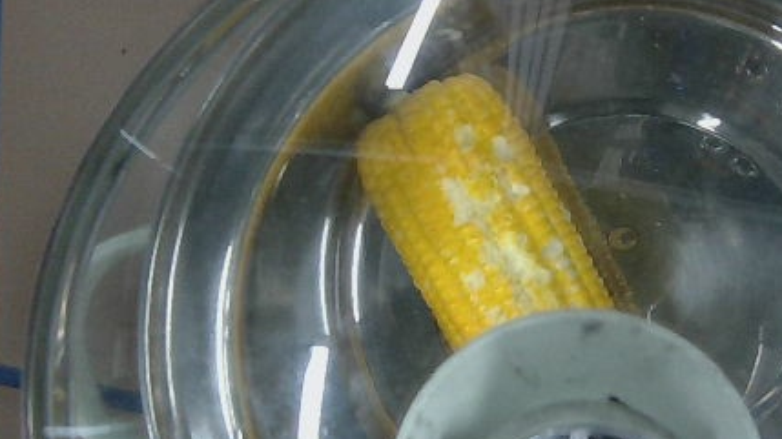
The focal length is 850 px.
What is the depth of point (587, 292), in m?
0.24
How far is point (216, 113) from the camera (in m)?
0.21
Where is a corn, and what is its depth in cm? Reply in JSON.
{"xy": [478, 221], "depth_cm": 23.7}
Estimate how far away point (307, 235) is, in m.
0.25
